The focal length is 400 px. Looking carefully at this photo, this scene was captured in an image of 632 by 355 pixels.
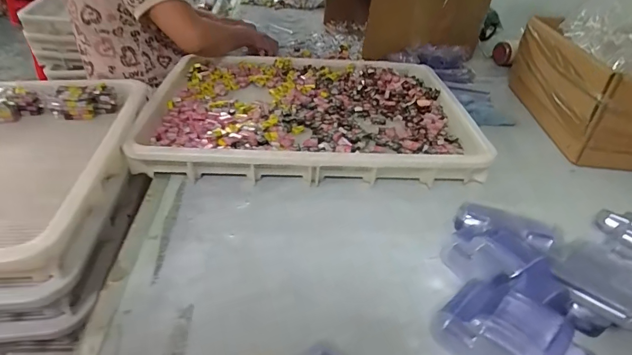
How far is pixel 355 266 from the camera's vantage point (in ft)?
1.764

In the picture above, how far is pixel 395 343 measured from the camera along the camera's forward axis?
1.437ft

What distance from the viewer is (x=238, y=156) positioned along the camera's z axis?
2.078ft

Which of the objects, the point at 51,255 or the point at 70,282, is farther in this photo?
the point at 70,282

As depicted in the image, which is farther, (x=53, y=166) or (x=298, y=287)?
(x=53, y=166)

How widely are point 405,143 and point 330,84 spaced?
28.5 centimetres

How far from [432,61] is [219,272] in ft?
2.883

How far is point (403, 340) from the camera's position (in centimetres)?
43.9

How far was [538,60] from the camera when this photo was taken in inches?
38.98

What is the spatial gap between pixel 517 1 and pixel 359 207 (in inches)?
59.70

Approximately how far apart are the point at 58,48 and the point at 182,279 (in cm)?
119.9

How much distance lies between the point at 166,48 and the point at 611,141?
1013 mm

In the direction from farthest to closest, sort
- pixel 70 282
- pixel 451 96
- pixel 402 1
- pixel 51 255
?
1. pixel 402 1
2. pixel 451 96
3. pixel 70 282
4. pixel 51 255

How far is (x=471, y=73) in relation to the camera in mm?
1103

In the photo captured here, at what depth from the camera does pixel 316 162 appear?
0.642m

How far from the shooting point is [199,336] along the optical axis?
443mm

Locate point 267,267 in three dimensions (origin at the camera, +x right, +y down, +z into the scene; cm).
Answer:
(-6.5, 12.0, 52.5)

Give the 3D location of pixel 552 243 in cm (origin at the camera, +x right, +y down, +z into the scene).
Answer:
(32.2, 9.0, 53.9)

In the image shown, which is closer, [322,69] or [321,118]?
[321,118]

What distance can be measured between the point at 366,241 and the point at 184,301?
26.2 cm

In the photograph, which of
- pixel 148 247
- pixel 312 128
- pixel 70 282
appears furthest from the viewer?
pixel 312 128

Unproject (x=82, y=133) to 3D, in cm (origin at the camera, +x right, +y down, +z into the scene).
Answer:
(-42.8, -8.0, 72.6)

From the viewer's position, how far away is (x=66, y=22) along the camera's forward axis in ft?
3.920
